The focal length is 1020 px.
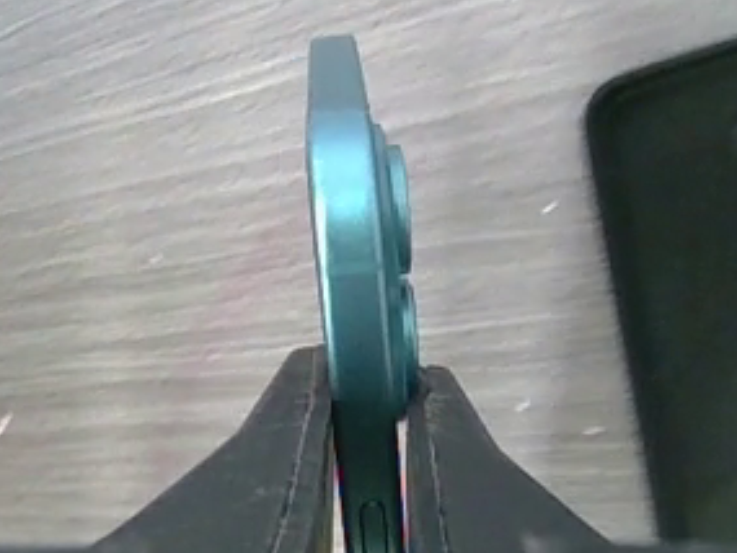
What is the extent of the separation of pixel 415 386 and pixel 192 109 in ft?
0.833

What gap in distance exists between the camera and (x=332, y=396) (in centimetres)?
12.3

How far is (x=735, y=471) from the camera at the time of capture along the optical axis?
0.830 feet

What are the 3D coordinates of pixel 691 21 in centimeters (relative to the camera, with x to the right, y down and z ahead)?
(8.6, -6.8, 26.7)

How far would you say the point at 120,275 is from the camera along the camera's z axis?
1.246 ft

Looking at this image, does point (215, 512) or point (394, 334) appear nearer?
point (215, 512)

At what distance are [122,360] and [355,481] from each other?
266mm

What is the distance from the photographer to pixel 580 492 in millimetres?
279

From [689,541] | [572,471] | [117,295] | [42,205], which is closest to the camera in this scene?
[689,541]

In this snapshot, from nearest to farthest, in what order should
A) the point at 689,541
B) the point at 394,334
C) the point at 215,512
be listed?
1. the point at 215,512
2. the point at 394,334
3. the point at 689,541

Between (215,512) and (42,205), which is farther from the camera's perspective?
(42,205)

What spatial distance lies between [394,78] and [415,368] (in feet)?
0.658

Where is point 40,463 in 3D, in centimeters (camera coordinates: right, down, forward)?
(-12.8, 7.3, 39.9)

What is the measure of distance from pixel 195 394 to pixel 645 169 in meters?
0.175

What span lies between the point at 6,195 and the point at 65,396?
9.0 centimetres

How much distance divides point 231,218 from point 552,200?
0.389ft

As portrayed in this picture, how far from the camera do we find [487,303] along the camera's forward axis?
297 mm

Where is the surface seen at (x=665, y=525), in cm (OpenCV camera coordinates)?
(7.7, 6.5, 26.2)

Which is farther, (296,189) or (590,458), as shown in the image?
(296,189)

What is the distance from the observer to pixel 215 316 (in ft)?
1.159

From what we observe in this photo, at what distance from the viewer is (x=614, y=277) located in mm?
274

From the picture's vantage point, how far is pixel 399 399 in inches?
4.88

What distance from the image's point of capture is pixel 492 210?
0.297 metres
